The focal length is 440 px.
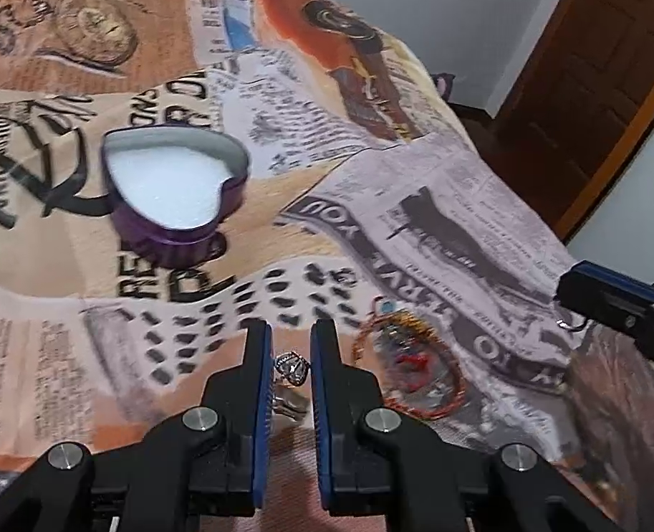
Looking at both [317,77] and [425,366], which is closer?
[425,366]

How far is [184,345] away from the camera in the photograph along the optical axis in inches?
8.47

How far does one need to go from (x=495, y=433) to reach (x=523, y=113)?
2.189 m

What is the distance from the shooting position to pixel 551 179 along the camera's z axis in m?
1.872

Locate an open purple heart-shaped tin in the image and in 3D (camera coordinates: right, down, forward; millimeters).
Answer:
(175, 191), at (-93, -45, 255)

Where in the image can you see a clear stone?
(291, 370)

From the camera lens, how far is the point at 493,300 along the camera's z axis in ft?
0.933

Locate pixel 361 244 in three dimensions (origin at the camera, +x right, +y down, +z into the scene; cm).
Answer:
(2.1, -1.3, 27.0)

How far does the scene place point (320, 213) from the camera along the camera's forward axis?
0.276 meters

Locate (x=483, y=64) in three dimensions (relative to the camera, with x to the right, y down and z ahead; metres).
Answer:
(0.822, -1.002, 1.981)

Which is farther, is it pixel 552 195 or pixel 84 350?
pixel 552 195

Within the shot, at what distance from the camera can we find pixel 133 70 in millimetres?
482

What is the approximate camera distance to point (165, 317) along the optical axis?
0.739 feet

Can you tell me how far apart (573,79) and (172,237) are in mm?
2090

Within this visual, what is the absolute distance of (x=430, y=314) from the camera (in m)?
0.246

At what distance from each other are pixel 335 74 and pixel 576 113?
163.7cm

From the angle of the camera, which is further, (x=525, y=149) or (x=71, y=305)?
(x=525, y=149)

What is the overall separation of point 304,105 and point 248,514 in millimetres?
392

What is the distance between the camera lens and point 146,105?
324mm
